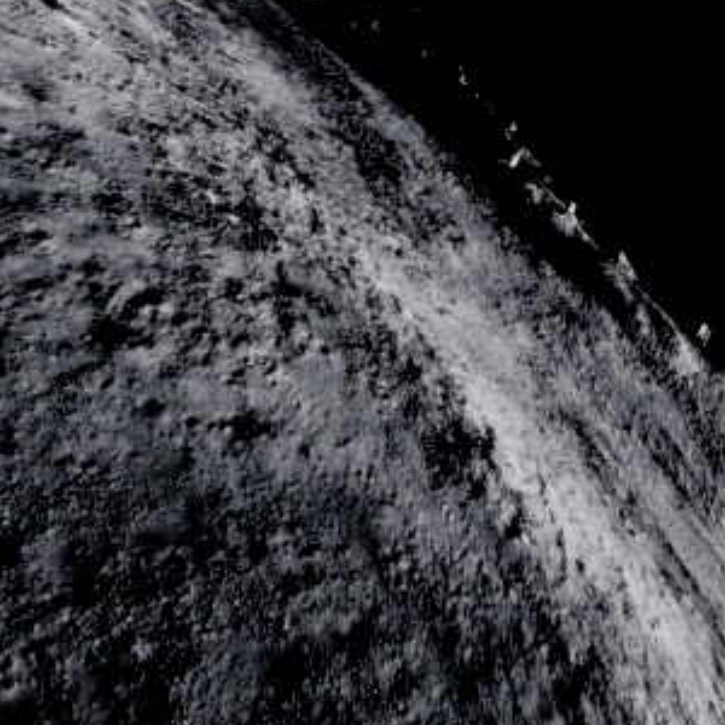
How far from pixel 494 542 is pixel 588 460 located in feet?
76.8

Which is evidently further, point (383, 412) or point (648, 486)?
point (648, 486)

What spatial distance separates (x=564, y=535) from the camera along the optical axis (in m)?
23.9

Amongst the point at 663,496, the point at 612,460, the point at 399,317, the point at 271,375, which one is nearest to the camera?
the point at 271,375

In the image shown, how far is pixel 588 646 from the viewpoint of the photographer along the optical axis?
17797mm

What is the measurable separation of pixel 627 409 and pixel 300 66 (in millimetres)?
38615

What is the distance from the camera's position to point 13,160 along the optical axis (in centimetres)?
1689

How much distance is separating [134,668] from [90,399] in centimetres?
496

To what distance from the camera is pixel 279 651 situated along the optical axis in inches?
425

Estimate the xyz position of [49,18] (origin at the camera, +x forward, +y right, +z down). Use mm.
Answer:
(25210, -9239, -9891)

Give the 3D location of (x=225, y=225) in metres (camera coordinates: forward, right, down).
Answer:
(22.80, -3.81, -3.62)

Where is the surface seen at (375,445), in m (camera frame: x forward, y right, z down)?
(18.45, 0.33, 2.10)

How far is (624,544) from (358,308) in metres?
15.0

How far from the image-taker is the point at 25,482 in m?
10.4

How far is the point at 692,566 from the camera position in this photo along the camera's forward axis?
39.9m

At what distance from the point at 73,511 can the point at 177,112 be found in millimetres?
20881

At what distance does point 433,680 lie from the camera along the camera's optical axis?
12.5m

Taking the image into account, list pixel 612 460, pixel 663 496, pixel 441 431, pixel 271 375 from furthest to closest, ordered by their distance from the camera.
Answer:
pixel 663 496, pixel 612 460, pixel 441 431, pixel 271 375

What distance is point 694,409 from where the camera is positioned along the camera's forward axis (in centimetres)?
7850

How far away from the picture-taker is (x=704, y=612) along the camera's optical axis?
109ft

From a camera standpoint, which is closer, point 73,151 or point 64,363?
point 64,363

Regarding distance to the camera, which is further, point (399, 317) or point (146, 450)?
point (399, 317)

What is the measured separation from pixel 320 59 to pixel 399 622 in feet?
233
